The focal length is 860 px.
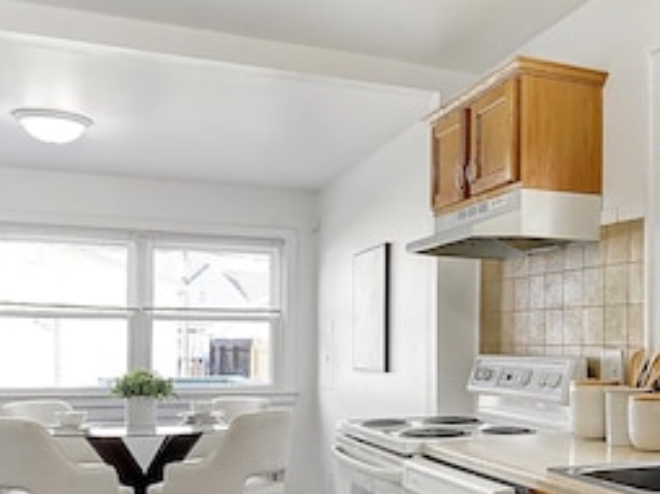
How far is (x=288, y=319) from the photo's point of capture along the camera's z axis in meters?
6.81

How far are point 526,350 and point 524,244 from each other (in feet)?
1.66

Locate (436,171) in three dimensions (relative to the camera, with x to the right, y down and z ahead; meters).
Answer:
(0.45, -0.31, 3.61)

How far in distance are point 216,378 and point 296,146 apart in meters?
2.13

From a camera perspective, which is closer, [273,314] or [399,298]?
[399,298]

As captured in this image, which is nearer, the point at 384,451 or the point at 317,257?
the point at 384,451

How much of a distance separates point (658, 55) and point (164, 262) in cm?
471

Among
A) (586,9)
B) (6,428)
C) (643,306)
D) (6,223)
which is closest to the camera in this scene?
(643,306)

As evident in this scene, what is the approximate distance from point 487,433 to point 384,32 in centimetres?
168

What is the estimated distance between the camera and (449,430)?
3.09 metres

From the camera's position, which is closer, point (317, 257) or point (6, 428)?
point (6, 428)

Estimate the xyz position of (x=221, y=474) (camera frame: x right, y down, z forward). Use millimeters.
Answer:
(-516, 1130, 4351)

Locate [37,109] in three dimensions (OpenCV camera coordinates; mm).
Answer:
(-1412, -667, 4795)

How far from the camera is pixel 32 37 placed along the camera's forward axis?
3552 millimetres

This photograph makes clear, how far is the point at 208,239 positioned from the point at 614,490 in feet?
17.6

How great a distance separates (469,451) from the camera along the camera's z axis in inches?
93.1

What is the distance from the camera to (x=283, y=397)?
6692 mm

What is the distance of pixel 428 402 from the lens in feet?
13.5

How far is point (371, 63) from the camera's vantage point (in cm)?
393

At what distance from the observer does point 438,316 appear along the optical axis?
4.10 metres

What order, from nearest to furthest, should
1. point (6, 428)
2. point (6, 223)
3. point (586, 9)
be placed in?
1. point (586, 9)
2. point (6, 428)
3. point (6, 223)

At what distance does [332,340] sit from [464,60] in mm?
2866

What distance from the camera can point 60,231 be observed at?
21.6ft
